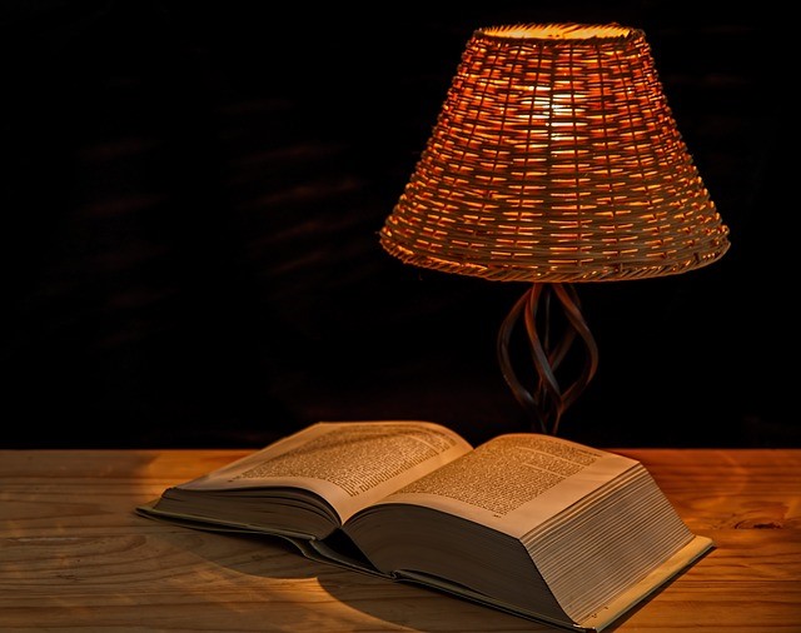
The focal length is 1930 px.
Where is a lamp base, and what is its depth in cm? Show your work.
Position in the image: (547, 352)
Opposite edges: (547, 433), (548, 284)
Size in pixels = sqrt((548 - 547)^2 + (433 - 284)^2) = 149 px
Physical size ≈ 10.9 cm
Distance from the camera = focal length * physical size / size in pixels = 1930 * 10.9 / 149 = 141.2 cm
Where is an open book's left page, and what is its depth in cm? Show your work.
Position in the image: (323, 468)
Opposite edges: (155, 506), (463, 440)
Size in pixels = sqrt((463 - 155)^2 + (506 - 440)^2) = 315 px
Physical size ≈ 22.3 cm
Distance from the camera = focal length * physical size / size in pixels = 1930 * 22.3 / 315 = 136.6 cm
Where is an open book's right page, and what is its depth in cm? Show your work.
Position in the image: (515, 481)
Opposite edges: (384, 501), (637, 463)
Size in pixels = sqrt((637 - 384)^2 + (501 - 463)^2) = 256 px
Physical size ≈ 17.2 cm
Distance from the camera = focal length * physical size / size in pixels = 1930 * 17.2 / 256 = 129.7 cm
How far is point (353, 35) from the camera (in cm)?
152.3
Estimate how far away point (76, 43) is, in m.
1.514
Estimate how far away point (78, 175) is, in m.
1.539
